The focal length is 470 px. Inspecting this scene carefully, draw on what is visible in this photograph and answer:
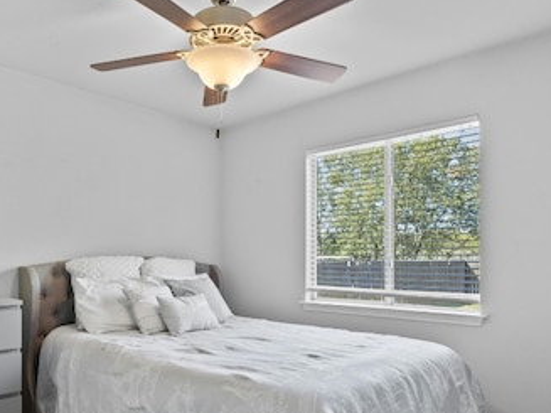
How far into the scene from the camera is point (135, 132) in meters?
3.78

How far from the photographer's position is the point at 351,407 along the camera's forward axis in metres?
1.67

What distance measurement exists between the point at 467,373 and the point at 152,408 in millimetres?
1657

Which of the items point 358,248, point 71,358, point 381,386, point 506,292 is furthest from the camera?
point 358,248

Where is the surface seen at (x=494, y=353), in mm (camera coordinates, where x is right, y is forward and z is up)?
(1292, 2946, -899)

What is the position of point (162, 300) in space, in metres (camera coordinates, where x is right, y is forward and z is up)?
(-0.72, 2.85, -0.60)

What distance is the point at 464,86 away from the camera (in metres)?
3.24

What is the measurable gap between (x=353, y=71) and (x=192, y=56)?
1.47 m

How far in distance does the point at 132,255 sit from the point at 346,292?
1.70m

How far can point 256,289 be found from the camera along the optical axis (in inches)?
163

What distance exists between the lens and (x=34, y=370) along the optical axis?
2.64 meters

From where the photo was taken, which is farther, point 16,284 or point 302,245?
point 302,245

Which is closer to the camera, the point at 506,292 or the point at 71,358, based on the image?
the point at 71,358

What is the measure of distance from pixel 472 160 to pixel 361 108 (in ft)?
2.93

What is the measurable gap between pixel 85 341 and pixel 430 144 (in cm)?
257

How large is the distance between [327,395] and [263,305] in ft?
8.10

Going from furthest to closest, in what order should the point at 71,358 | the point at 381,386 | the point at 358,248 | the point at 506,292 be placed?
the point at 358,248, the point at 506,292, the point at 71,358, the point at 381,386

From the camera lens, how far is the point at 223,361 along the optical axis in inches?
82.3

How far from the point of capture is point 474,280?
310 centimetres

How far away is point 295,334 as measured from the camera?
281cm

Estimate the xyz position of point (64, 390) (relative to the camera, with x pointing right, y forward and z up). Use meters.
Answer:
(-1.20, 2.42, -1.04)

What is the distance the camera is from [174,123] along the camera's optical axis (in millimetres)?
4141

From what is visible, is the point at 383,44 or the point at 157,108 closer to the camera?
the point at 383,44
